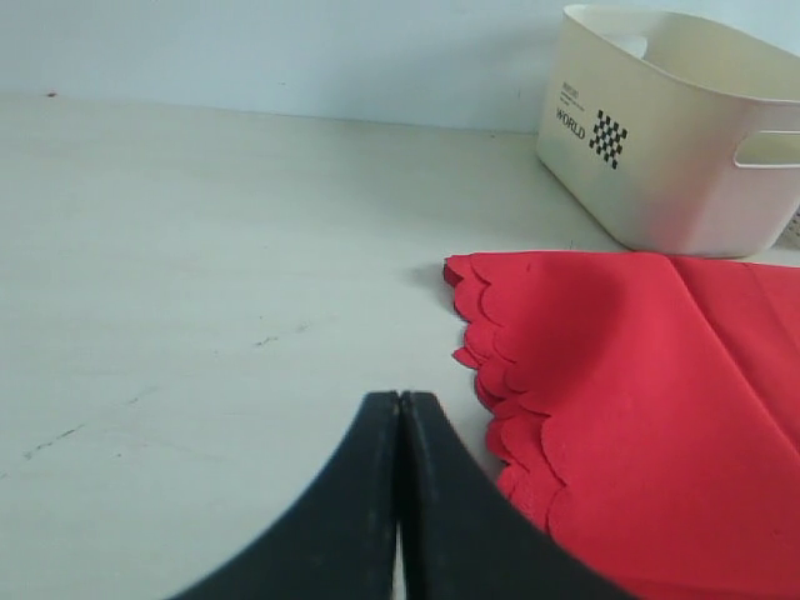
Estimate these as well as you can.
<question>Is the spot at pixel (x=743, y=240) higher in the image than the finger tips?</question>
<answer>Yes.</answer>
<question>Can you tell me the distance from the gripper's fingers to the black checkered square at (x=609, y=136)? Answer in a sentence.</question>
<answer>The black checkered square at (x=609, y=136) lies roughly 0.45 m from the fingertips.</answer>
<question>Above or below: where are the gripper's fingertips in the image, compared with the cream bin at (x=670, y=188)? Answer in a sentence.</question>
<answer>In the image, the gripper's fingertips are below the cream bin at (x=670, y=188).</answer>
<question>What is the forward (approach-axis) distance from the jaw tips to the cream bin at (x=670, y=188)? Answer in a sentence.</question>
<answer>The approach-axis offset between the TCP and the cream bin at (x=670, y=188) is 0.35 m.</answer>
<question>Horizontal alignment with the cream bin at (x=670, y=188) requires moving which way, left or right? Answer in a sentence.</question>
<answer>The lateral correction needed for the cream bin at (x=670, y=188) is to the right.</answer>
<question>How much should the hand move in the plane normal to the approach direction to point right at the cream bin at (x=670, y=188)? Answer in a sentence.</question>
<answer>The gripper should go 0.20 m to the right and 0.03 m down.</answer>
